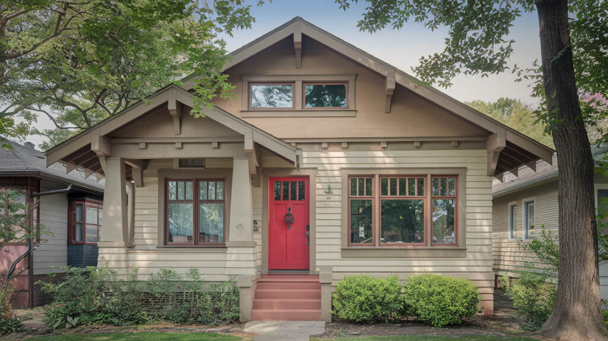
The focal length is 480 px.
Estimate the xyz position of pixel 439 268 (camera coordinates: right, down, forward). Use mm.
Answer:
(3205, 2331, 11414)

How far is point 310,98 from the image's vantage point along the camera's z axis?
12.0 meters

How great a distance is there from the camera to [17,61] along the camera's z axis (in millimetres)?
17016

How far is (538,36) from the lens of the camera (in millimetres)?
9500

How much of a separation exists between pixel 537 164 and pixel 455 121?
575 cm

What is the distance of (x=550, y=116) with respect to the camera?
8.99 m

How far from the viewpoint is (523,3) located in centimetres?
1174

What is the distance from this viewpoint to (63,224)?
1484 cm

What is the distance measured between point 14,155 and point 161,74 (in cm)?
543

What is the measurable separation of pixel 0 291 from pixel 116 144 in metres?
3.70

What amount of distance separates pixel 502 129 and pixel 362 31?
4677mm

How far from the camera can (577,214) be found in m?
8.57

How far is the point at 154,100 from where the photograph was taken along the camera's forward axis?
10125mm

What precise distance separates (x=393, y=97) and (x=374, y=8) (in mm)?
2670

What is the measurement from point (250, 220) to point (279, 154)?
1529 mm

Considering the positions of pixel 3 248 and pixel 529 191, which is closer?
pixel 3 248

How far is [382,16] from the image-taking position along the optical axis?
500 inches

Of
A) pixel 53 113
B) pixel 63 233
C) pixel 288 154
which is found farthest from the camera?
pixel 53 113

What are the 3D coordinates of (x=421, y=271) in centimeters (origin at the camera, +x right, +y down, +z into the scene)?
(279, 238, 1140)

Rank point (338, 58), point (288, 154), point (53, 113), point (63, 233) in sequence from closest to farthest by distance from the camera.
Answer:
point (288, 154) < point (338, 58) < point (63, 233) < point (53, 113)

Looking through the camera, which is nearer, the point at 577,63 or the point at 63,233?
the point at 577,63

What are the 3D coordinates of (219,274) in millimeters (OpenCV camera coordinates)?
(-1838, 2264, 10453)

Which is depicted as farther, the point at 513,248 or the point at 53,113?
the point at 53,113
